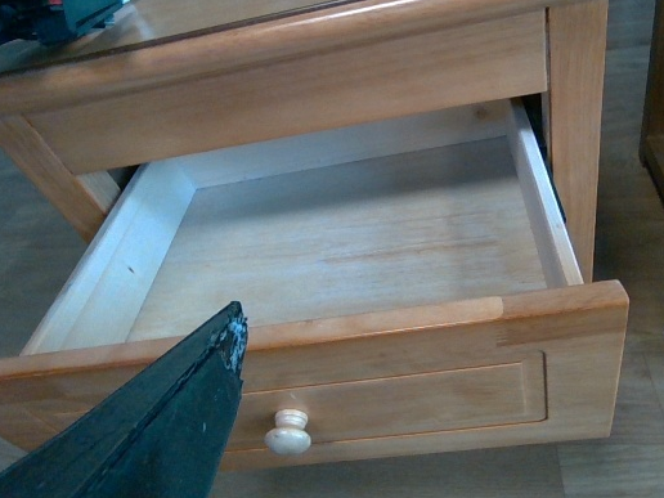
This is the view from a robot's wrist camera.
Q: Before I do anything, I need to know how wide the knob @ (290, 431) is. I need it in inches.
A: Around 0.9 in, I'd say.
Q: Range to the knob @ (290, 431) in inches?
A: Maybe 10.7 in.
